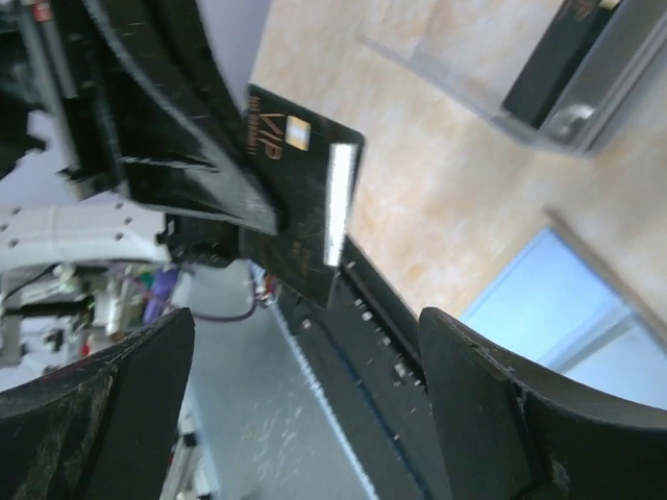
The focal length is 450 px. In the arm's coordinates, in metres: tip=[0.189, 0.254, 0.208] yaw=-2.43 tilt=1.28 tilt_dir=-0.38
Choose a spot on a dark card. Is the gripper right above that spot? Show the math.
Dark card: pixel (559, 53)
Where the gripper would land: (595, 317)
Offset right in the picture ≈ 0.011 m, ignoring height (the point only appears left of the landing spot because of the viewpoint)
Offset up in the picture ≈ 0.144 m
Picture right, in the arm's axes = (cos(yaw), sin(yaw)) = (cos(-2.43), sin(-2.43)) = (-0.757, -0.653)
Picture up, in the arm's axes = (-sin(yaw), cos(yaw)) = (0.653, -0.757)
Move = offset right · picture right + offset up · picture up = 0.011 · (-0.757, -0.653) + 0.144 · (0.653, -0.757) = (0.086, -0.116) m
New position = tip + move = (0.189, 0.254) + (0.086, -0.116) = (0.275, 0.138) m
Length of the move = √(0.086² + (-0.116)²) = 0.144 m
Lined up (within 0.02 m)? 0.144 ≥ 0.02, so no
